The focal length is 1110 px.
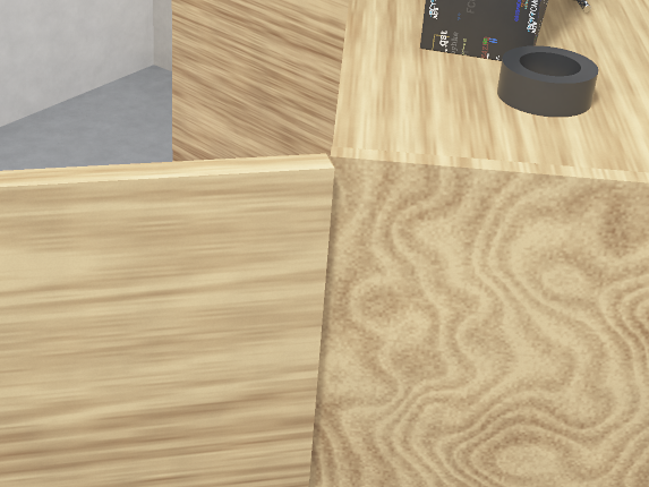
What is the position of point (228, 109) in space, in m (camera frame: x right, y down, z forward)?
(-0.102, -0.143, 1.180)

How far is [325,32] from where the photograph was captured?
41.00 inches

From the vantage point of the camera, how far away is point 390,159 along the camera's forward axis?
1.723ft

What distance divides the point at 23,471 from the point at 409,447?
0.21m

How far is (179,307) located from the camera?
1.766ft

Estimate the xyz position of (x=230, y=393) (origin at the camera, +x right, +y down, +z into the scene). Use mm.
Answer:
(-48, 77, 575)

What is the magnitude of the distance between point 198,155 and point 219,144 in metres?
0.04

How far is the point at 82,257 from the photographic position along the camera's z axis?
51.1cm

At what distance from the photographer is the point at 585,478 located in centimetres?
61.9

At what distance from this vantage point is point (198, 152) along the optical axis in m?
1.24

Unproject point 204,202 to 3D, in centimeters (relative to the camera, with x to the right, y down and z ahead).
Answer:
(-5.5, -1.9, 51.0)

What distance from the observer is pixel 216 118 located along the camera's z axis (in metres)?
1.20

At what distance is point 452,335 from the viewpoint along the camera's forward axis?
574mm

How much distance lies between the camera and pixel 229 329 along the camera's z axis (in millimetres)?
552

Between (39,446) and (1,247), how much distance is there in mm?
121
